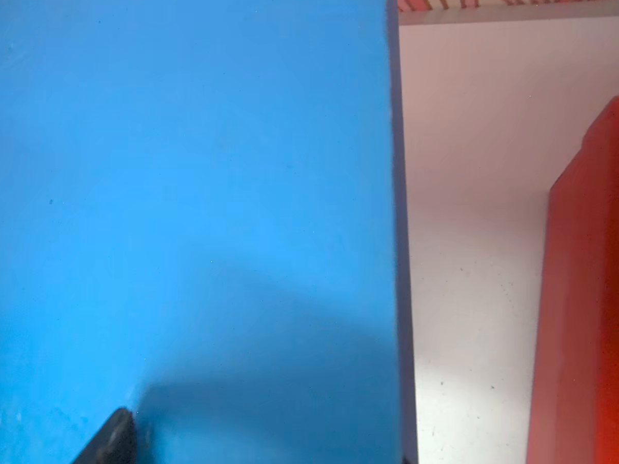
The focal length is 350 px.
Question: how far is the surface at (x=358, y=392) from the surface at (x=84, y=273) in real life
Give it in centimetres. No need to be exact.
Answer: Estimated: 10 cm.

Question: Range to the surface at (x=358, y=392) (centimetres)? No need to be exact.
Answer: 8 cm or so.

Question: From where the camera sits, does the surface at (x=52, y=119) lie nearer than the surface at (x=610, y=296)?
Answer: yes

Question: Please tell me whether the surface at (x=554, y=437) or the surface at (x=84, y=273) is farther from the camera.
Answer: The surface at (x=554, y=437), I'd say.

Question: Which is at a greater distance from the camera, the surface at (x=29, y=204) or the surface at (x=280, y=366)?
Answer: The surface at (x=29, y=204) is further.

Question: Any idea how far the surface at (x=610, y=296) is from the surface at (x=554, y=437) (centimetres)? No need to be exact.
Answer: Somewhere around 9 cm.

